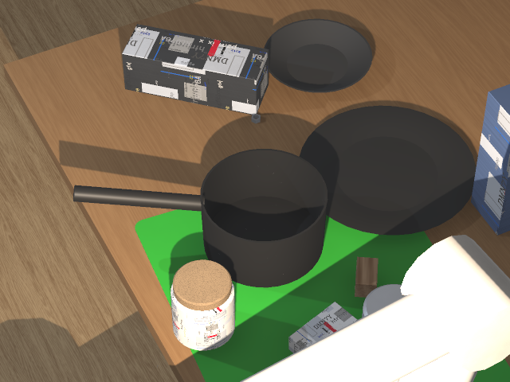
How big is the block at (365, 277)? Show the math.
Real size ≈ 5.3 cm
Endpoints: (365, 297), (367, 258)
Apparent size = sqrt((367 - 365)^2 + (297 - 258)^2) = 39 px
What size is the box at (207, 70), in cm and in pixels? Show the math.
Real size ≈ 22.1 cm
Endpoints: (122, 54), (268, 83)
Apparent size = sqrt((268 - 122)^2 + (83 - 54)^2) = 149 px
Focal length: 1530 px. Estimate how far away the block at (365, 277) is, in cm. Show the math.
Depth = focal length * real size / apparent size = 1530 * 5.3 / 39 = 207.9 cm
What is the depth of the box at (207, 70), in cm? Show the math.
Depth = focal length * real size / apparent size = 1530 * 22.1 / 149 = 226.9 cm
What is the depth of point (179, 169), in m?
2.197
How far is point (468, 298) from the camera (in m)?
1.527
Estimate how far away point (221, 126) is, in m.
2.255
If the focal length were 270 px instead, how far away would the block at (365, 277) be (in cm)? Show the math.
Depth = focal length * real size / apparent size = 270 * 5.3 / 39 = 36.7 cm
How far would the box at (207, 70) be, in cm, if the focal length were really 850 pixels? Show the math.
Depth = focal length * real size / apparent size = 850 * 22.1 / 149 = 126.1 cm
